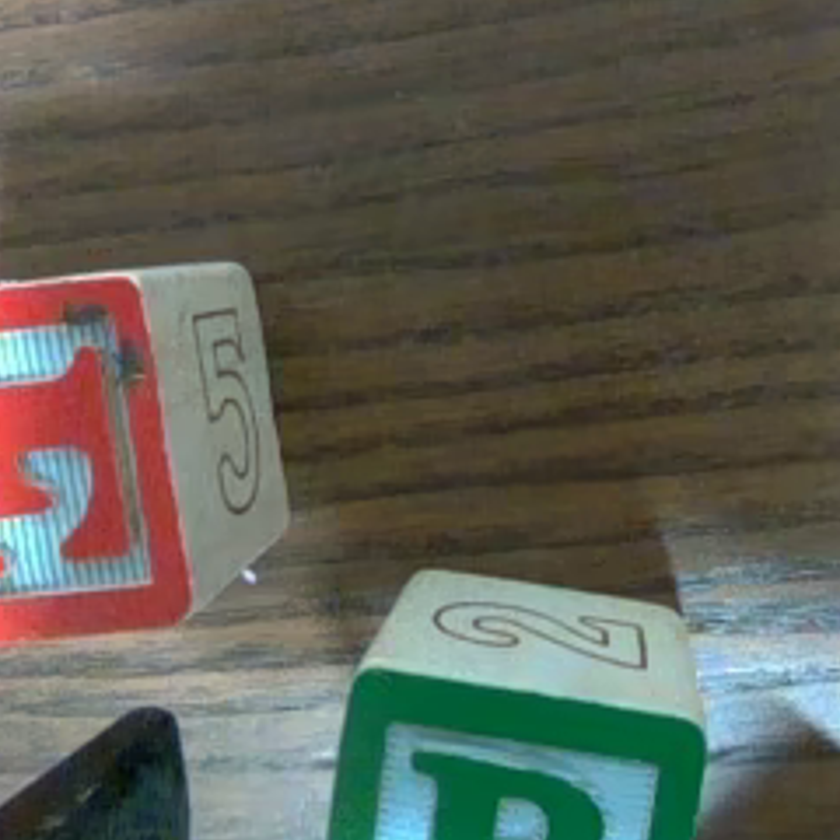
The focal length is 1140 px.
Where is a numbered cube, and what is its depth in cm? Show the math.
Location: (519, 757)
Opposite edges: (336, 775), (693, 826)
Span in the image = √((693 - 336)² + (826 - 775)²) = 361 px
Actual span ≈ 3.0 cm
Depth = focal length × actual span / span in the image = 1140 × 3.0 / 361 = 9.5 cm
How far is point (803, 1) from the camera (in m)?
0.11
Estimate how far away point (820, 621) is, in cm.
12.0
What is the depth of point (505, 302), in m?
0.12
